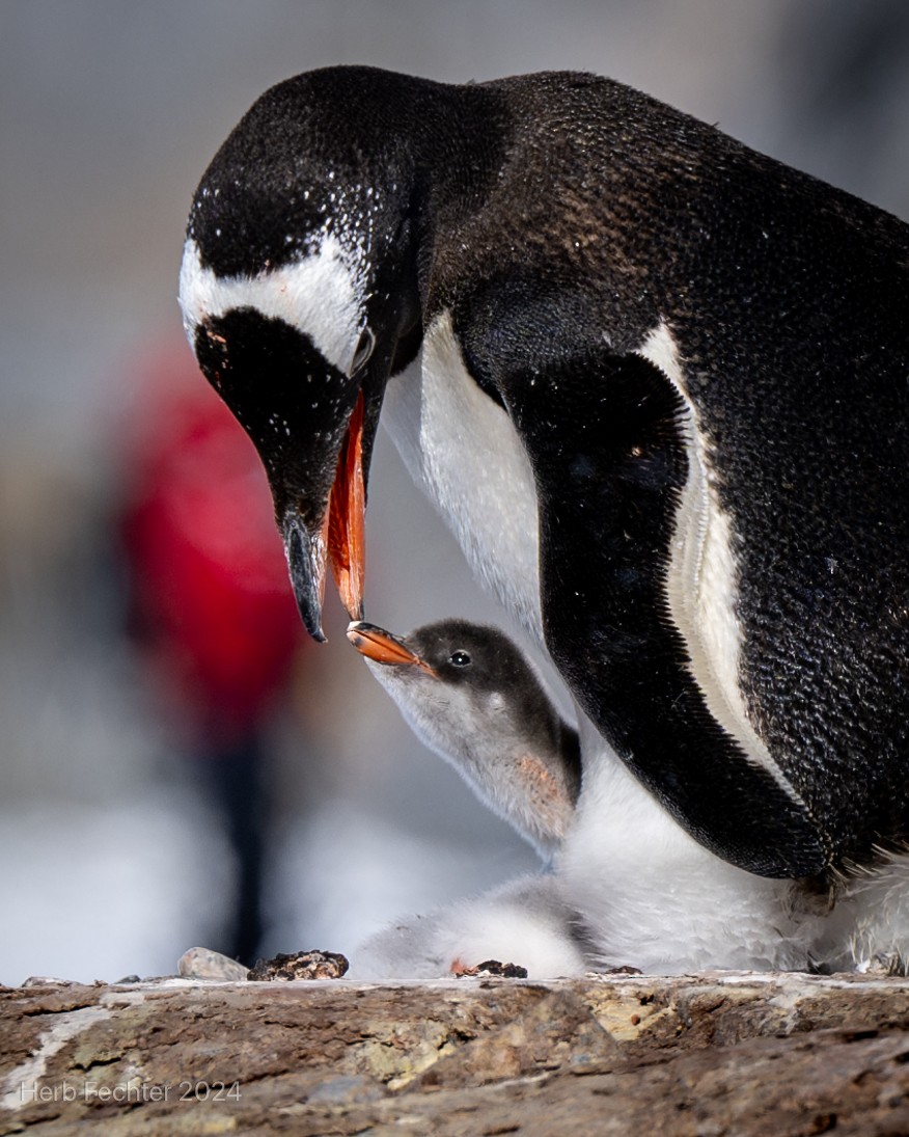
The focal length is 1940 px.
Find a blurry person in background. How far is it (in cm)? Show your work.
Position in the image: (210, 607)
Endpoints: (172, 357), (254, 957)
Size in the image = √((254 − 172)² + (957 − 357)²) = 606 px
True size ≈ 150.0 cm
Depth = focal length × true size / size in the image = 1940 × 150.0 / 606 = 480.2 cm
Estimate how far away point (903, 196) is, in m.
4.44
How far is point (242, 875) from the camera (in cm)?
489.5
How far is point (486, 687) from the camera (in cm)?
375.2
